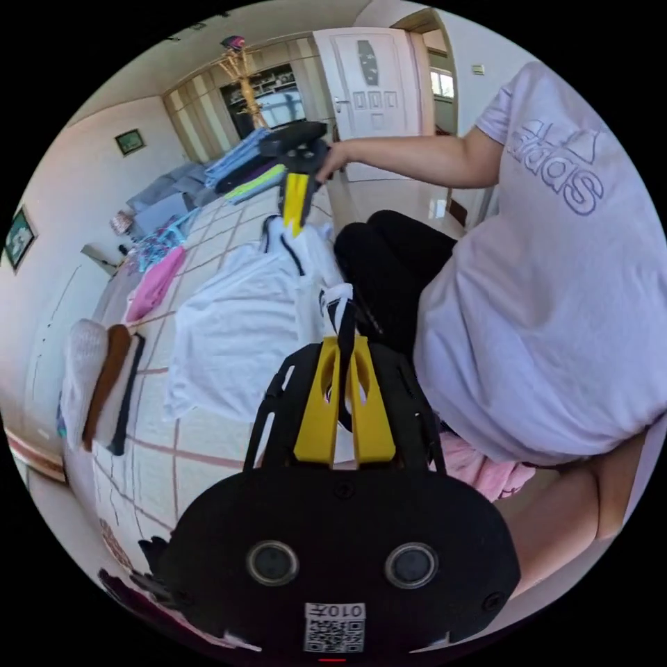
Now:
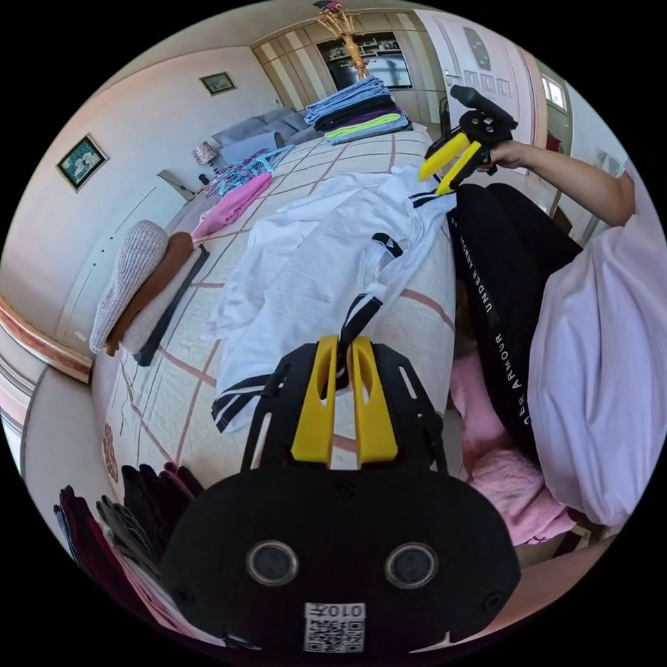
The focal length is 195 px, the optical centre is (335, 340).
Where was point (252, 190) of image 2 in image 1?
[169, 267]
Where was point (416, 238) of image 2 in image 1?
[305, 299]
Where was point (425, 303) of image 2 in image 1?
hidden
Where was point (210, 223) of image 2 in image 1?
[138, 308]
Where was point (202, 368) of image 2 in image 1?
[172, 446]
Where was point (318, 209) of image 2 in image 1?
[228, 287]
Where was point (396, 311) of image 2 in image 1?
hidden
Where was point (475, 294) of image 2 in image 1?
[368, 323]
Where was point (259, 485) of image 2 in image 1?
on the gripper
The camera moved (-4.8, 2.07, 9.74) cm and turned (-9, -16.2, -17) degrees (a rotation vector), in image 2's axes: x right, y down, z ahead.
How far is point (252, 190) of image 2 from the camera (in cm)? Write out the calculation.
In image 1: (169, 267)
Lens distortion: too large to triangulate
Depth ≈ 56.8 cm
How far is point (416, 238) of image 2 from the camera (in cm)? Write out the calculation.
In image 1: (305, 299)
Lens distortion: too large to triangulate
Depth ≈ 27.5 cm
